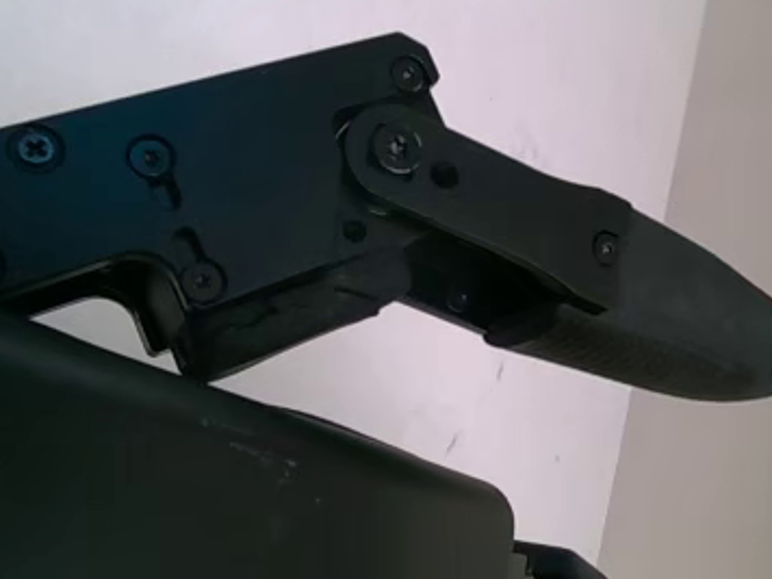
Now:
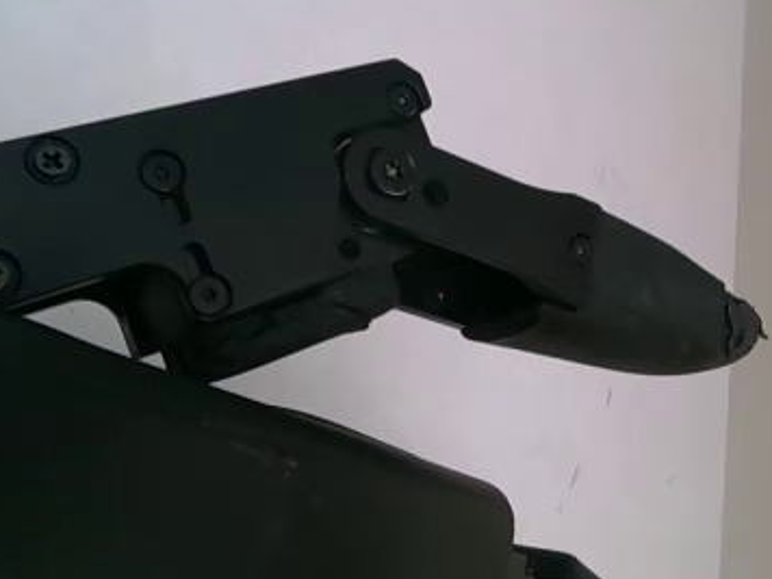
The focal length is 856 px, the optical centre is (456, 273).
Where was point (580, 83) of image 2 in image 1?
[510, 61]
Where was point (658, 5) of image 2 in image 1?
out of view
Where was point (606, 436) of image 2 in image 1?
[494, 410]
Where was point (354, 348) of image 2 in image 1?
hidden
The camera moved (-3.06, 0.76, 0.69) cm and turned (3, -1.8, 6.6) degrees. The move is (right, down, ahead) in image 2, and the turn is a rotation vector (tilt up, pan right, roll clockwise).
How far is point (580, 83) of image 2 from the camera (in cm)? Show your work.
In image 1: (510, 61)
Lens distortion: small
With the camera's turn undone = (510, 61) rotated by (-3, 1.8, -6.6) degrees = (514, 101)
Parallax in x = 514 − 580 = -66 px
Pixels from centre = 514 − 456 = 58 px
Depth = (focal length × move right − pixels from centre × move ahead) ÷ parallax = (856 × (-3.06) − 58 × 0.69) ÷ (-66) = (-2619.36 − 40.02) ÷ (-66) = -2659.38 ÷ (-66) = 40.3 cm
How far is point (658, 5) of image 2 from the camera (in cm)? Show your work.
In image 1: out of view, so can't triangulate
Depth ≈ 50.1 cm
